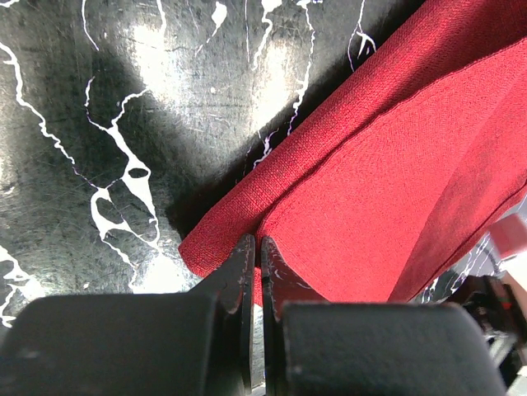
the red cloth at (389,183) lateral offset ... Right by 7.3 cm.
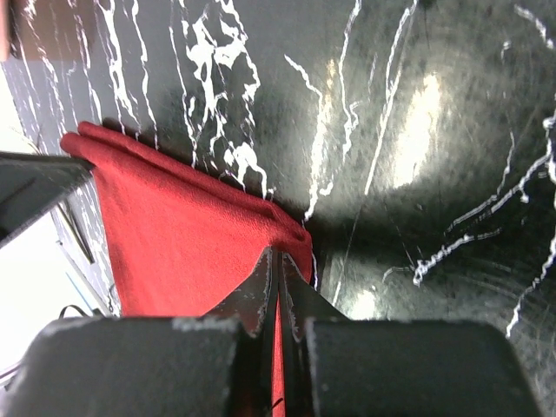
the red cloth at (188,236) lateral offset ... Left by 5.9 cm.
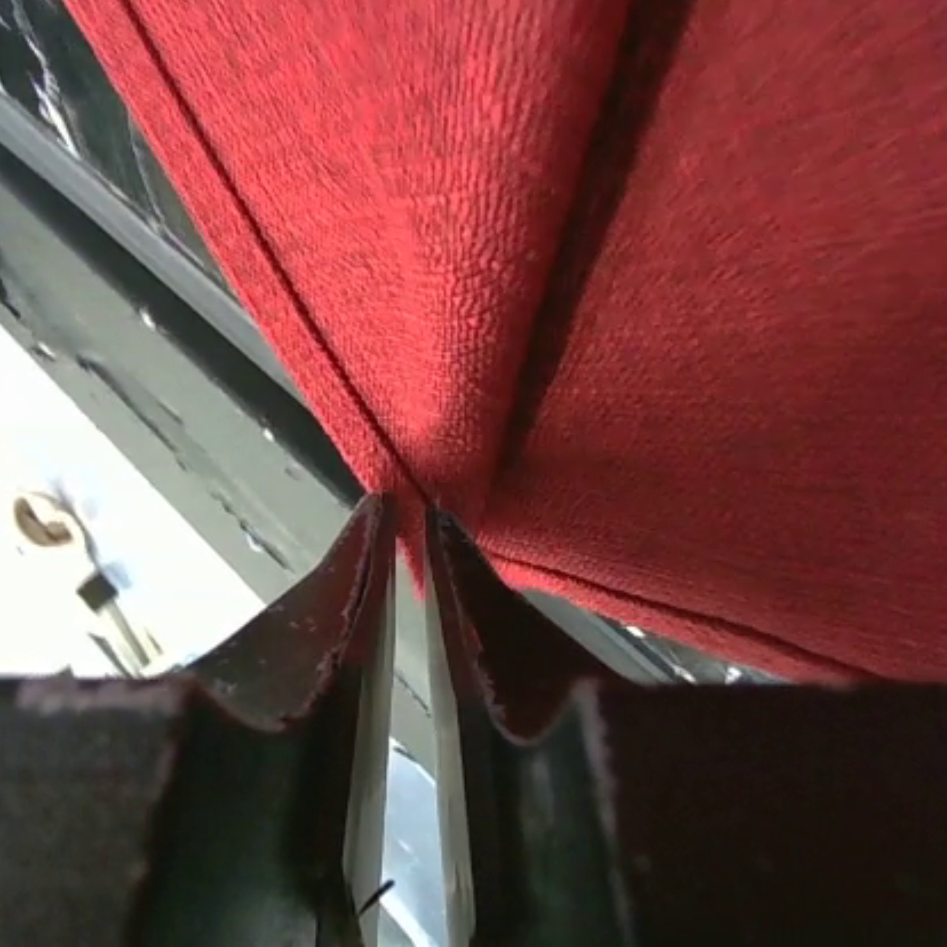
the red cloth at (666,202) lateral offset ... Right by 2.6 cm.
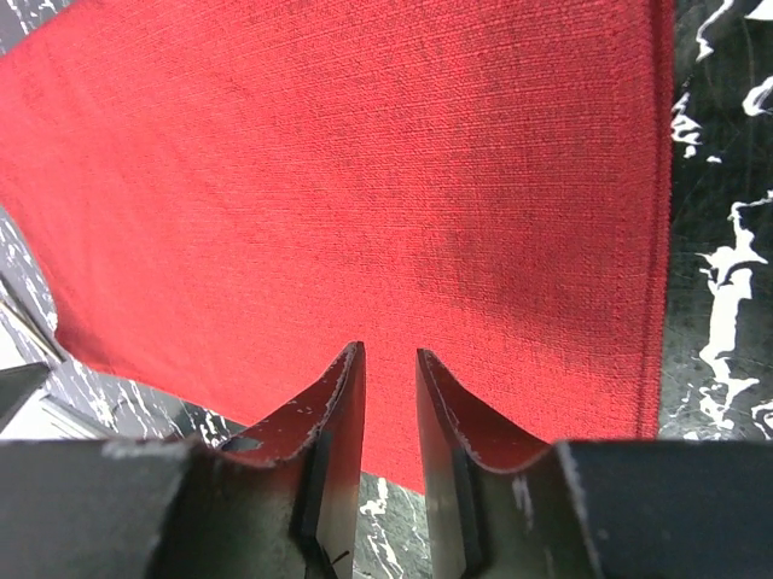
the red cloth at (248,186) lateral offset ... Left by 6.3 cm.
